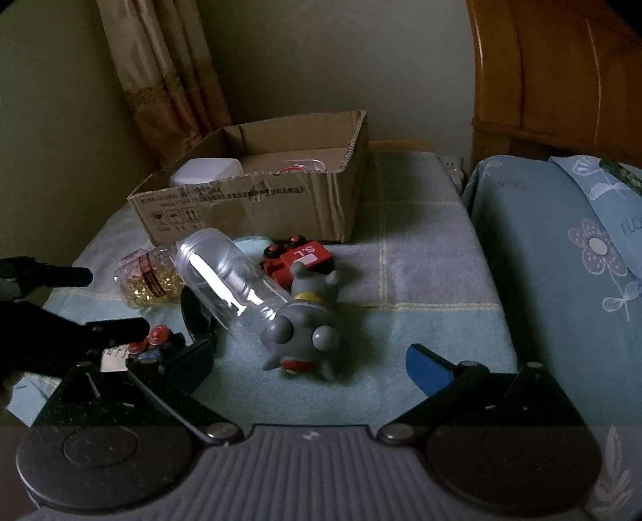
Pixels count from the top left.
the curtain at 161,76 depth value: 51.7 cm
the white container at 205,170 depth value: 34.0 cm
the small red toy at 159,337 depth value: 20.1 cm
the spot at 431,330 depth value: 20.3 cm
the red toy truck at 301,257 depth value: 23.9 cm
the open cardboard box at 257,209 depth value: 27.0 cm
